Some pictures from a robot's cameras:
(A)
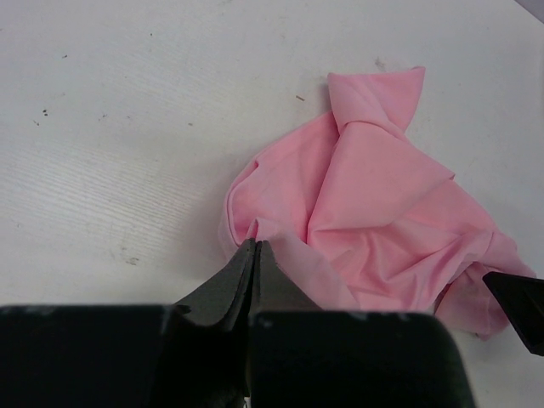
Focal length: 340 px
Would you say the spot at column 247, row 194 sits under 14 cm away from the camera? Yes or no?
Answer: no
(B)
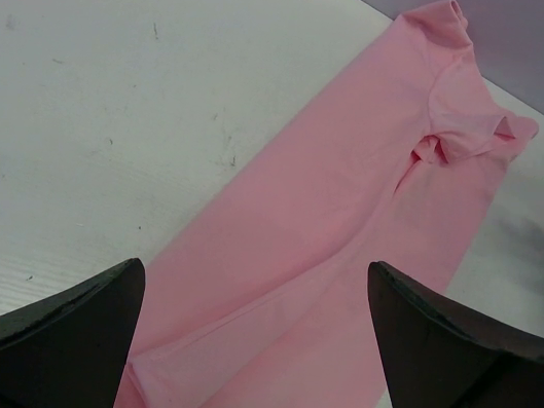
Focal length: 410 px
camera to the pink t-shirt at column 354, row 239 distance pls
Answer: 36.8 cm
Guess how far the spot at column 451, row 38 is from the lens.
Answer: 51.8 cm
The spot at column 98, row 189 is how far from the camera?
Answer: 28.6 cm
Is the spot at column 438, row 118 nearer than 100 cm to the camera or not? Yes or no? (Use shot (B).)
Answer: yes
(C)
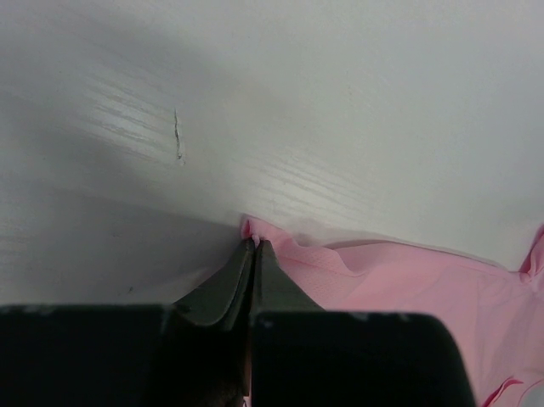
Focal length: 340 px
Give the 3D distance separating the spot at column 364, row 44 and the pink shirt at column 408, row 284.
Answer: 16.3 cm
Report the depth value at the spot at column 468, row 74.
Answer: 21.0 cm
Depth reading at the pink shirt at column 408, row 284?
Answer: 23.6 cm
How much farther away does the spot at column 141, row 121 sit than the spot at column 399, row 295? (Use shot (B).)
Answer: 20.8 cm
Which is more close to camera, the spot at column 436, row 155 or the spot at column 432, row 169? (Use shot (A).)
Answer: the spot at column 432, row 169
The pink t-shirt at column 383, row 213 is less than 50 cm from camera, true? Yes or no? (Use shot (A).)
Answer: yes
